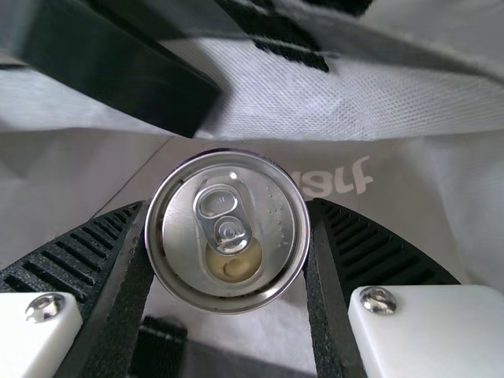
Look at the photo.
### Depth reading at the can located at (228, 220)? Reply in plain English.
Looking through the camera, the can located at (228, 220) is about 9.8cm away.

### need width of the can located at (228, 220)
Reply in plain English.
From the image, the width of the can located at (228, 220) is estimated at 5.3cm.

